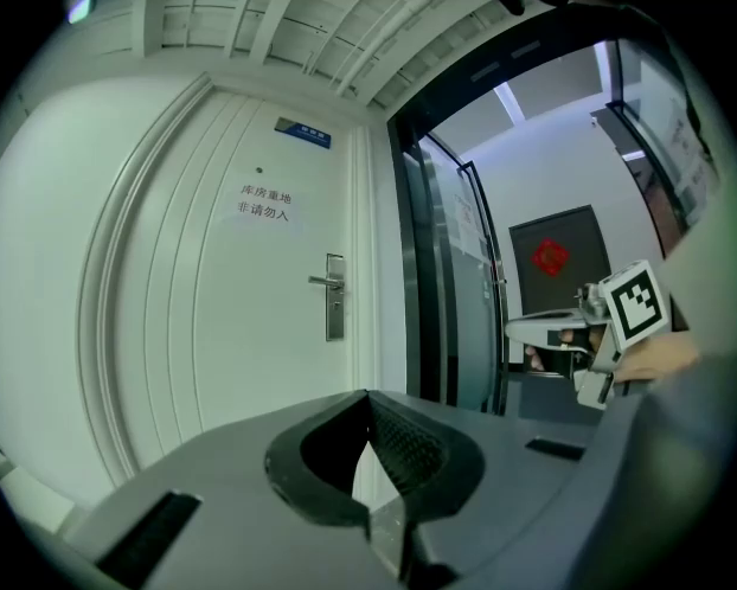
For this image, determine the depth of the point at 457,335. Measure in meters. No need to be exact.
0.80 m.
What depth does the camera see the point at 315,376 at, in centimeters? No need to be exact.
Estimated at 59 cm.
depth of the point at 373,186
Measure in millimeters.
Looks like 882 mm.
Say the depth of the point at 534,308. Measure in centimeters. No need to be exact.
280 cm from the camera.
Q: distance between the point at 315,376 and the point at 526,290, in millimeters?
About 4171 mm.
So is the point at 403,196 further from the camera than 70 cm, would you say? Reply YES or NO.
YES
